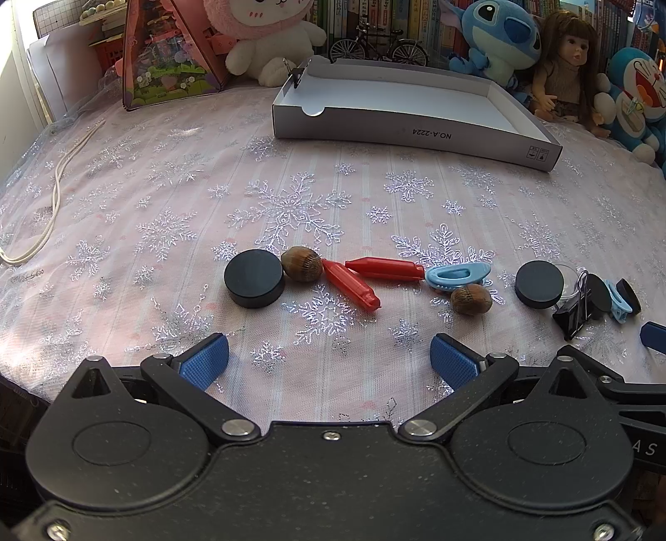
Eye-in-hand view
Distance of the grey box at <345, 100> from the lens in inches? A rough figure will do. 14 in
Distance from camera: which is greater, the model bicycle or the light blue clip at <449, 276>? the model bicycle
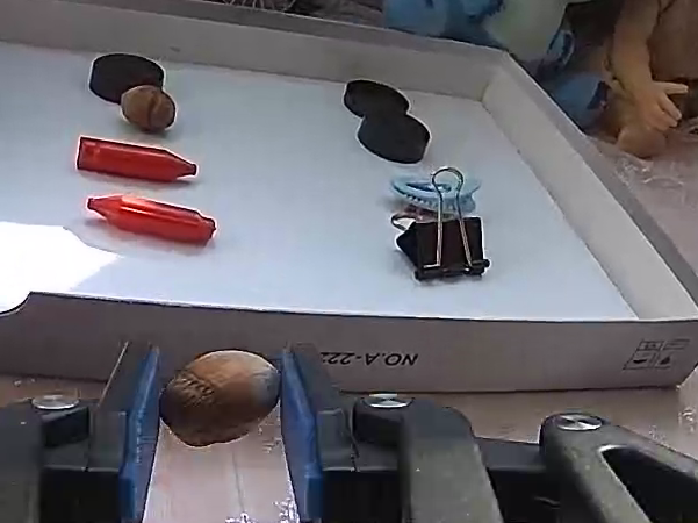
Distance of the binder clip at <439, 242> from the lens in inches? A rough figure will do. 13 in
Distance from camera: which is greater, the acorn at <220, 394> or the black disc at <110, 73>? the black disc
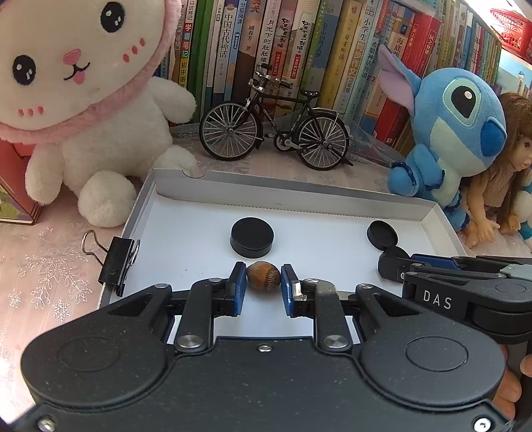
Distance of the white tray from the lens in inches? A rough figure will do. 8 in
Distance from camera: which is greater, the brown ridged nut or the black disc at <252, 234>? the black disc
